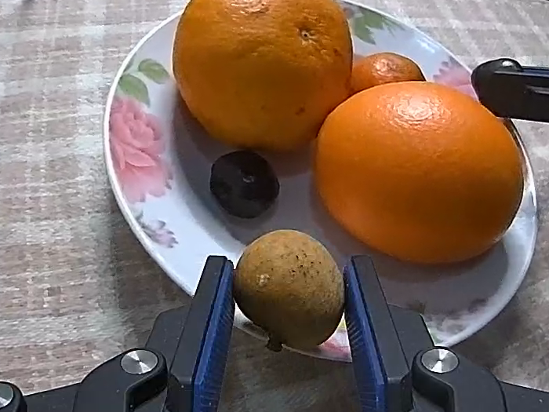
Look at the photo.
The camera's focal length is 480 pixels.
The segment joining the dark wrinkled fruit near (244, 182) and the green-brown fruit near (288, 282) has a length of 7 centimeters.
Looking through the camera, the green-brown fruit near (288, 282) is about 11 centimeters away.
